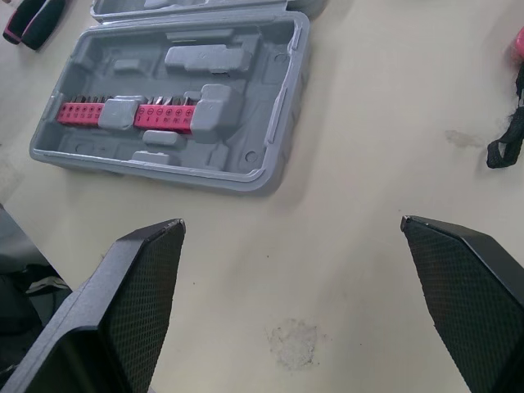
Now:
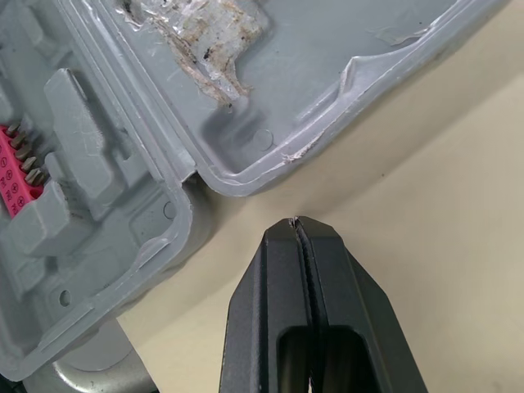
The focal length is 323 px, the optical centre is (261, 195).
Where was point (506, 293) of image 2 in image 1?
[342, 223]
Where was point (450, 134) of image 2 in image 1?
[295, 154]
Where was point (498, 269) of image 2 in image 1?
[335, 212]
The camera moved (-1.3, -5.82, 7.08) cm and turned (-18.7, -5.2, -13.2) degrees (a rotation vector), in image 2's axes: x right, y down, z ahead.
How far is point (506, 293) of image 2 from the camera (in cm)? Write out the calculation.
Match in image 1: (342, 223)
Lens distortion: small
With the camera's turn undone = (342, 223) rotated by (18.7, 5.2, 13.2) degrees = (379, 139)
Shift in y = 139 - 293 = -154 px
Pixels from centre = 139 - 195 = -56 px
Depth = (focal length × move down - pixels from centre × move ahead) / shift = (323 × (-5.82) - (-56) × 7.08) / (-154) = (-1879.86 - (-396.48)) / (-154) = -1483.38 / (-154) = 9.6 cm
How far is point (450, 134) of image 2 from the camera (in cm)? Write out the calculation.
Match in image 1: (295, 154)
Lens distortion: small
With the camera's turn undone = (295, 154) rotated by (18.7, 5.2, 13.2) degrees = (353, 51)
Shift in x = 353 - 450 = -97 px
Pixels from centre = 353 - 261 = 92 px
Depth = (focal length × move right - pixels from centre × move ahead) / shift = (323 × (-1.3) - 92 × 7.08) / (-97) = (-419.9 - 651.36) / (-97) = -1071.26 / (-97) = 11.0 cm
